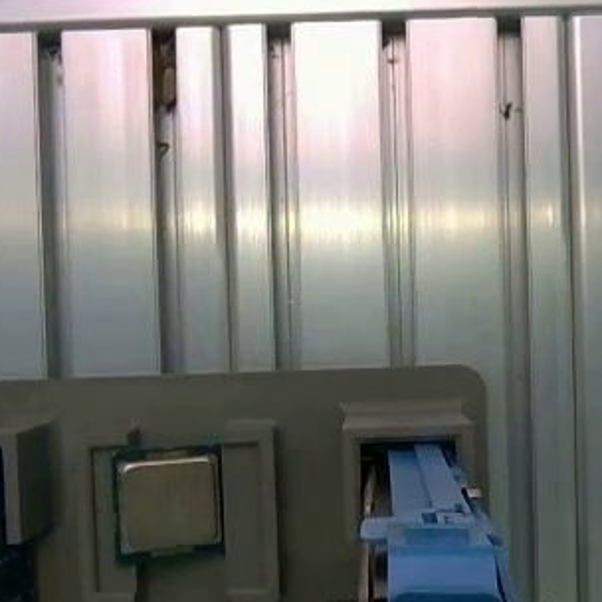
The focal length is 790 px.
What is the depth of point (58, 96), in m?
0.274
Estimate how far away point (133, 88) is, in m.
0.271
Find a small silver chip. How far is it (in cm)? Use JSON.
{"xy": [169, 492], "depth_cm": 25.7}
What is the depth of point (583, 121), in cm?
27.2
